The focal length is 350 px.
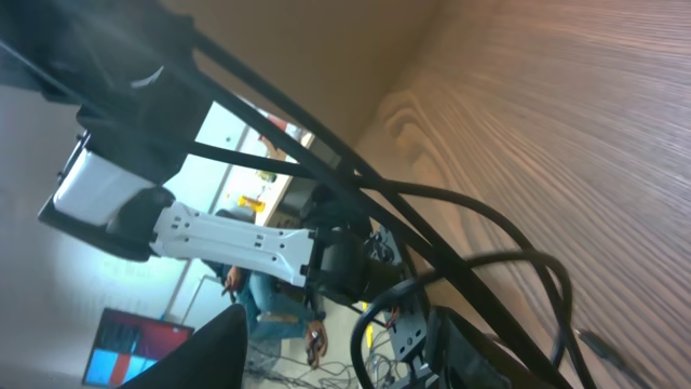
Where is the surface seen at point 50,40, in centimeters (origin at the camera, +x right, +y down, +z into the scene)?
(-12.7, -6.7, 15.1)

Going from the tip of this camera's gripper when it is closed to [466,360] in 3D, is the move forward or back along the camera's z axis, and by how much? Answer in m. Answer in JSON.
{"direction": "back", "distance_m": 0.024}

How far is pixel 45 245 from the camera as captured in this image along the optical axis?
259.6 cm

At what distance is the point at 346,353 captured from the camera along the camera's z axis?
2124 millimetres

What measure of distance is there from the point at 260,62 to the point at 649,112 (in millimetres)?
777

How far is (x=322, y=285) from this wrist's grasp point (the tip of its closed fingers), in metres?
0.340

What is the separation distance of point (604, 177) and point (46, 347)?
4020 millimetres

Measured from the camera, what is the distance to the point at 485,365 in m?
0.063

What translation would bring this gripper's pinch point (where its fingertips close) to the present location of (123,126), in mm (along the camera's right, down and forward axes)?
(-135, -76, 121)

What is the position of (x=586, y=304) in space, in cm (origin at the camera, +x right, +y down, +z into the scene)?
(20.9, 9.4, 29.5)

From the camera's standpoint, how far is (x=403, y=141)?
2.374ft

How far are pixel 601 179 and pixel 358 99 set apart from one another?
0.671 metres

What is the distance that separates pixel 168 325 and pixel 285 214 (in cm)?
116.8

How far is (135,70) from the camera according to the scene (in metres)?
0.197

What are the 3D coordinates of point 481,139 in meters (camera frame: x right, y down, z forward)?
(0.199, -0.077, 0.501)

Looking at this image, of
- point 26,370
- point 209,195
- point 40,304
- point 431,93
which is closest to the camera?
point 431,93

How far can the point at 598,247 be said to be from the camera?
0.303 m

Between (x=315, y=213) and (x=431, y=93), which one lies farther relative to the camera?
(x=315, y=213)

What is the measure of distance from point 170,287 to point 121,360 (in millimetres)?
1632

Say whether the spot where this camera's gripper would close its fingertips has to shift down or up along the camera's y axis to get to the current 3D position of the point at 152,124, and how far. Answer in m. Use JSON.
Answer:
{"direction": "up", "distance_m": 0.080}

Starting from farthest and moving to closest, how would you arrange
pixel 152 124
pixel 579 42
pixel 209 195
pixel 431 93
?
pixel 209 195
pixel 431 93
pixel 579 42
pixel 152 124

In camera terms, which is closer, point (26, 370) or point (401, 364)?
point (401, 364)

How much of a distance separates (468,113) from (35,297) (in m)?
3.559

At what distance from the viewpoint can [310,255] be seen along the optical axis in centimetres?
44.0

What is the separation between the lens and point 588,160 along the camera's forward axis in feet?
1.118

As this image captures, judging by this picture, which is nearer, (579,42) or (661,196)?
(661,196)

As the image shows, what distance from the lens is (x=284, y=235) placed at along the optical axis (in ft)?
1.480
